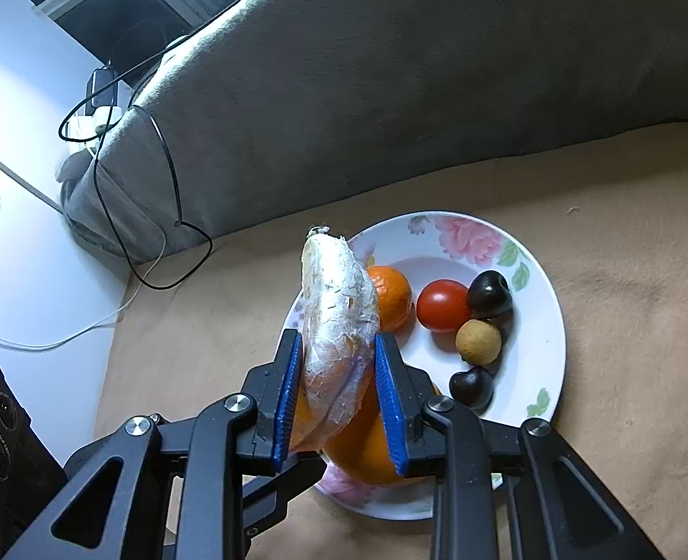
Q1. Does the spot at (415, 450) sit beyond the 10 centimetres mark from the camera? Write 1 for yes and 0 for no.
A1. 0

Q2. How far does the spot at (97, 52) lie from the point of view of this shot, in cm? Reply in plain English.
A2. The depth at the spot at (97, 52) is 46.5 centimetres.

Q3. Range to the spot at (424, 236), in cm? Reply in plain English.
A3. The range from the camera to the spot at (424, 236) is 20.2 centimetres.

